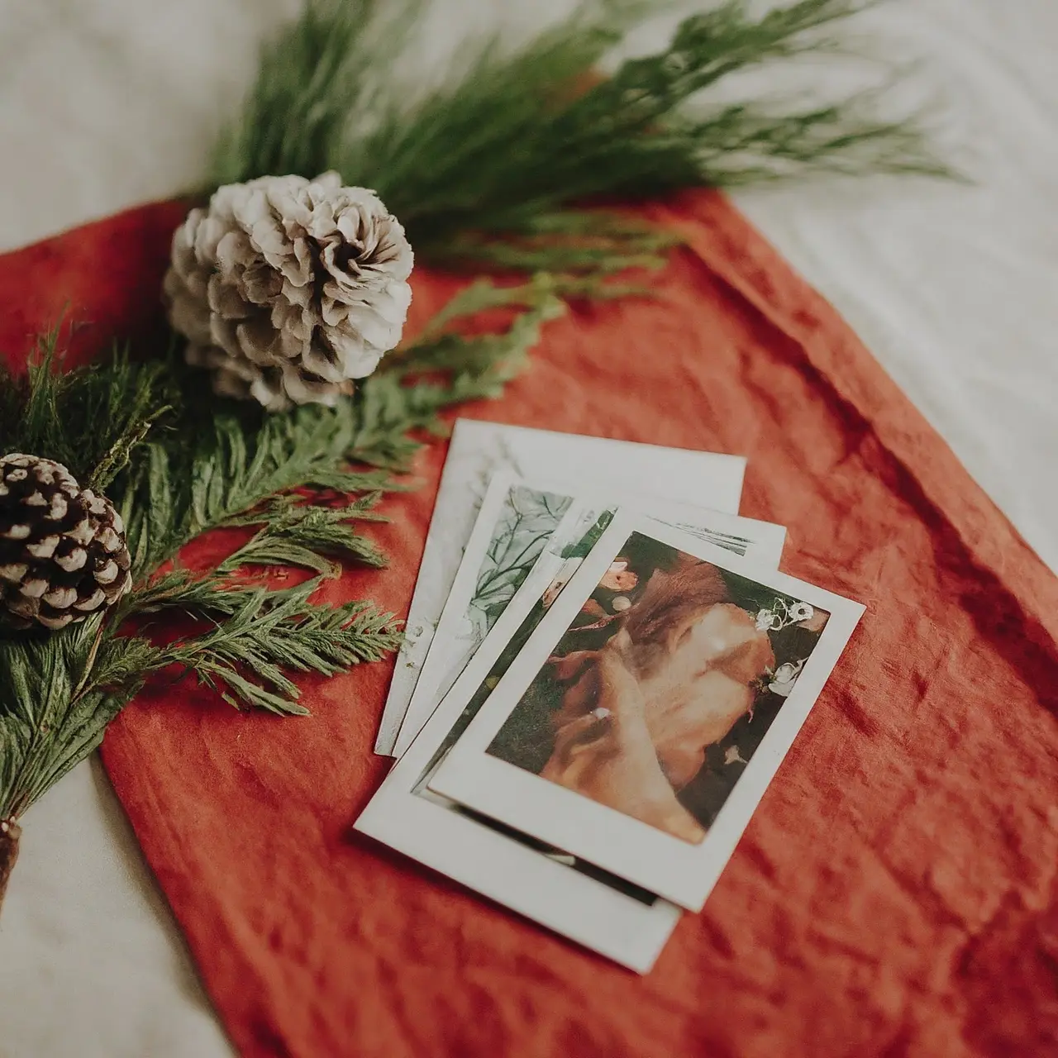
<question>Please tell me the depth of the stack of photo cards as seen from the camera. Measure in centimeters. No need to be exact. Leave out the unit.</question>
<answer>30</answer>
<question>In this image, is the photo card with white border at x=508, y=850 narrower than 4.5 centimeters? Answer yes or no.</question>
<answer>No.</answer>
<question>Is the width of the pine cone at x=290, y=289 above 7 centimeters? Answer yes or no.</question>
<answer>No.</answer>
